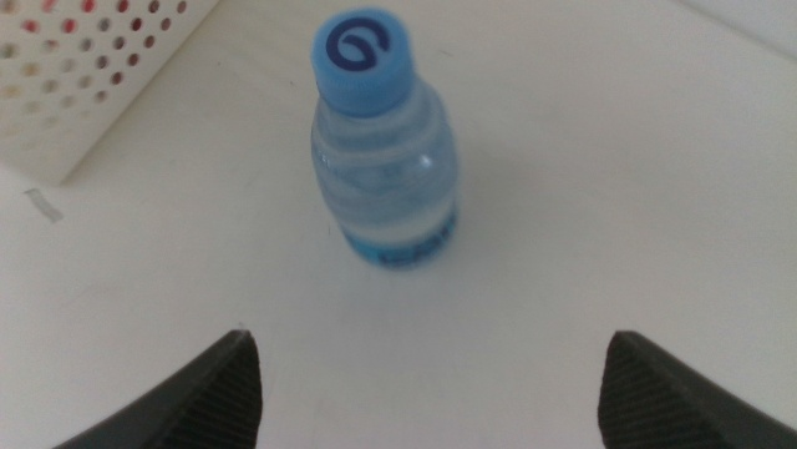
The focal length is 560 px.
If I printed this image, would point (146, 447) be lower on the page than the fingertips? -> yes
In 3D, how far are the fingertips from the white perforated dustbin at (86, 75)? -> 11.8 in
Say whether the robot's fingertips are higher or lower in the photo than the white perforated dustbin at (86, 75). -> lower
